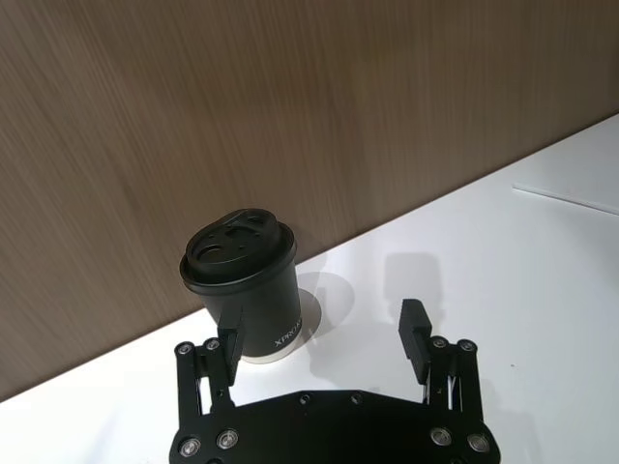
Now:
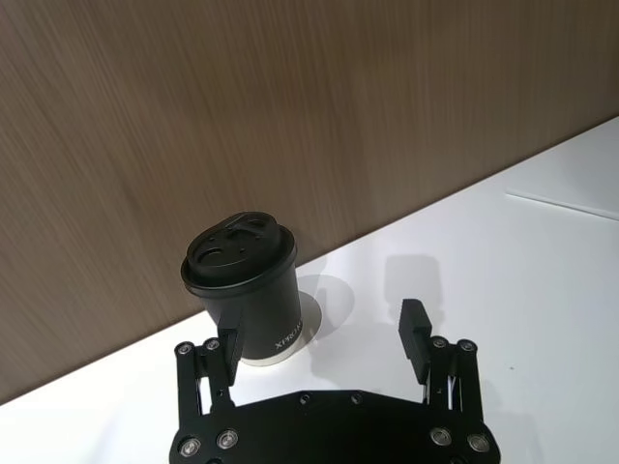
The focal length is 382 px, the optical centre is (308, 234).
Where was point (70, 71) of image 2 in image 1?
[67, 66]
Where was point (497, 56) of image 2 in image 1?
[499, 52]
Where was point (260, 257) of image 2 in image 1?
[259, 255]
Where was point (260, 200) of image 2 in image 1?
[260, 197]
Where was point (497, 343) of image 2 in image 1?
[498, 341]
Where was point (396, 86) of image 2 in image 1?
[396, 82]
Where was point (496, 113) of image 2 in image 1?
[497, 110]
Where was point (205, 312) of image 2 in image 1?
[205, 310]
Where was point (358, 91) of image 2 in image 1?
[358, 87]
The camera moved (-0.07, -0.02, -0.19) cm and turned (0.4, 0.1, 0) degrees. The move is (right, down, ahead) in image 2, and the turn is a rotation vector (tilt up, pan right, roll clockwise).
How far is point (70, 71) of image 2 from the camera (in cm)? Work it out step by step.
Match in image 1: (67, 66)
Lens distortion: small
With the camera's turn undone = (67, 66) rotated by (-0.4, -0.1, 0) degrees = (67, 69)
Shift in x = 67 - 70 = -3 px, too small to triangulate
Depth ≈ 27.7 cm
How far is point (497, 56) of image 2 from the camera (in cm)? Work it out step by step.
Match in image 1: (499, 52)
Lens distortion: small
With the camera's turn undone = (499, 52) rotated by (-0.4, -0.1, 0) degrees = (498, 55)
Shift in x = 498 - 497 = 1 px, too small to triangulate
Depth ≈ 44.8 cm
